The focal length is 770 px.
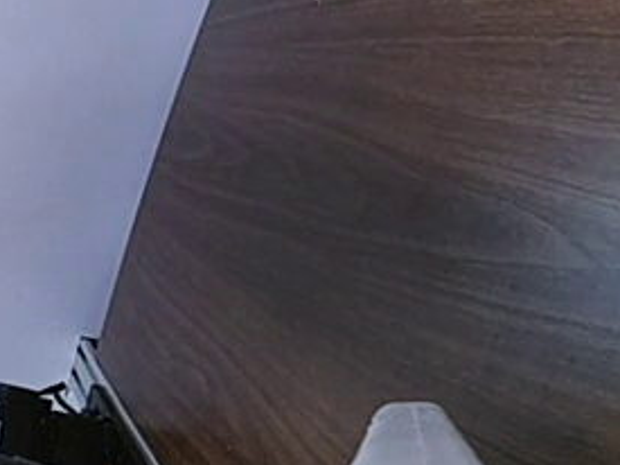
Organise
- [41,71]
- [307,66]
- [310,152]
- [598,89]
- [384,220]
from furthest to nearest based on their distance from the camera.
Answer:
[41,71] > [307,66] > [310,152] > [384,220] > [598,89]

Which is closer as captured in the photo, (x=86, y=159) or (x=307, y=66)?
(x=307, y=66)

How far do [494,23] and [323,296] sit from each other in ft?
0.65

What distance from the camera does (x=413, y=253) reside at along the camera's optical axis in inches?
16.31

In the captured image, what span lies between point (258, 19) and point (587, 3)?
0.41 m

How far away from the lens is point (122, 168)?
88.4 cm

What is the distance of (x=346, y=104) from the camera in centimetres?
51.4

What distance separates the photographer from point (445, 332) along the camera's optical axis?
37.7 cm

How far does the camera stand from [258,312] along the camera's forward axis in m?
0.55

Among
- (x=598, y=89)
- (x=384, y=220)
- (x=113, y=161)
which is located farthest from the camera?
(x=113, y=161)

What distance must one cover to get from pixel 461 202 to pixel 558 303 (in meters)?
0.09

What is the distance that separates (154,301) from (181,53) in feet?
1.06

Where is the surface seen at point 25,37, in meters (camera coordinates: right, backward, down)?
(-0.325, -0.806, -0.209)

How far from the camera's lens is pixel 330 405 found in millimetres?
444

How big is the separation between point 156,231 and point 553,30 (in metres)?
0.51

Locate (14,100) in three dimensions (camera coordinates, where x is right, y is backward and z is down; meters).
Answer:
(-0.336, -0.815, -0.139)

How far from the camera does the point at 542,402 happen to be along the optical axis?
0.31 metres

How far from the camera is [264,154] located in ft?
1.98

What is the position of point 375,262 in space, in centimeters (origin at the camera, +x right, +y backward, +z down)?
(3.7, -44.0, 1.7)

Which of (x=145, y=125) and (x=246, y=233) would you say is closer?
(x=246, y=233)

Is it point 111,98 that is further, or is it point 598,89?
point 111,98

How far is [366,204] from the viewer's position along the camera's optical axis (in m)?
0.46

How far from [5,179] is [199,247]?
305mm
